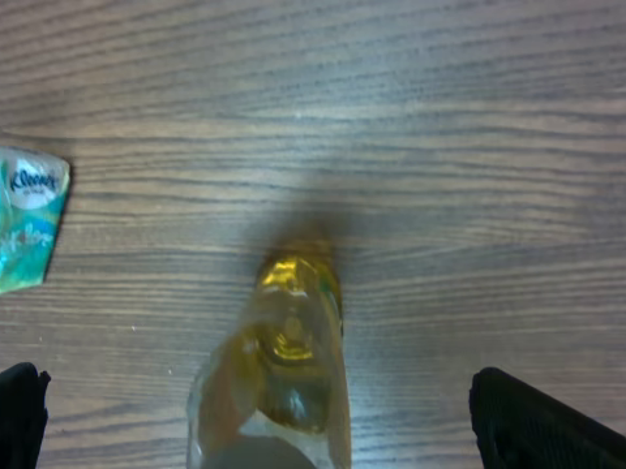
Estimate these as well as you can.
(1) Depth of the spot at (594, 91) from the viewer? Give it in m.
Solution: 0.212 m.
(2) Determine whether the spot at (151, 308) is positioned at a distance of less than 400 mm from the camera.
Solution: Yep.
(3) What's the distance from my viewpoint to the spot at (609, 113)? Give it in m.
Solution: 0.213 m.
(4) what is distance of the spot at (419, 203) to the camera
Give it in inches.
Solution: 8.7 in.
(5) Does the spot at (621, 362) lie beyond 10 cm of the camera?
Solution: Yep.
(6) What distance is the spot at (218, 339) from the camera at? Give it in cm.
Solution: 23.4 cm.
